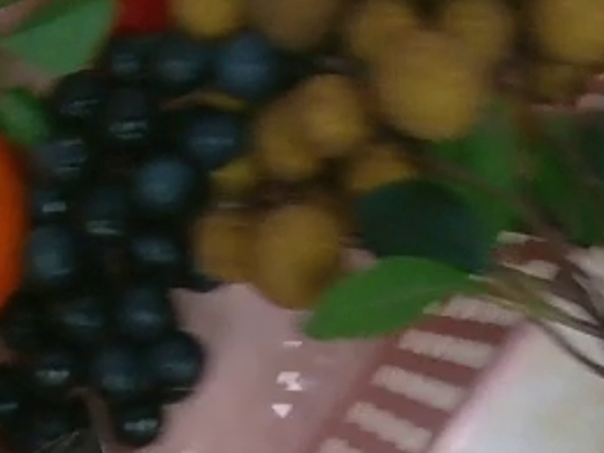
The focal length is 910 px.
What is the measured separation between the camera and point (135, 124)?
0.829ft

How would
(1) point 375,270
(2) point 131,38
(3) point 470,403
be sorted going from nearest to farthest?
1. (1) point 375,270
2. (3) point 470,403
3. (2) point 131,38

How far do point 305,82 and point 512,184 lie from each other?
0.061m

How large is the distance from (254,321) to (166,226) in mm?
61

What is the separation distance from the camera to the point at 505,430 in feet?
1.070

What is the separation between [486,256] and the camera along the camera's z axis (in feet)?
0.748

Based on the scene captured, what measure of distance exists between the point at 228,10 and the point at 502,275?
0.102 meters

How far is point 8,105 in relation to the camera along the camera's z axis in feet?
0.857

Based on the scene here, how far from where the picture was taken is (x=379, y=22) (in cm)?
24.1

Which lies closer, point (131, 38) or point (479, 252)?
point (479, 252)

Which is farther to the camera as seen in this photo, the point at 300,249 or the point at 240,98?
the point at 240,98

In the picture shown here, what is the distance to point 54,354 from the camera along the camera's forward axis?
0.262m

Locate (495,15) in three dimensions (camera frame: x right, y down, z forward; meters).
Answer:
(0.051, -0.055, 0.245)

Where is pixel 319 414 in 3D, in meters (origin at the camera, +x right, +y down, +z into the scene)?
(0.006, 0.064, 0.306)

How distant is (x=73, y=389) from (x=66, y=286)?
0.030 metres

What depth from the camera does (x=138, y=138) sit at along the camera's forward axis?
0.831ft

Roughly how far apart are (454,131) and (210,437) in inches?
5.41

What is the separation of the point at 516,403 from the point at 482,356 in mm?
89

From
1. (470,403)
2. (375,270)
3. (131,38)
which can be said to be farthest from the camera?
(131,38)

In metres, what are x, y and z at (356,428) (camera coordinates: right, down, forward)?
(0.017, 0.064, 0.282)

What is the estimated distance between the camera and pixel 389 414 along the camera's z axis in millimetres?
272

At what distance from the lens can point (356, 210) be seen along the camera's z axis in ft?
0.795
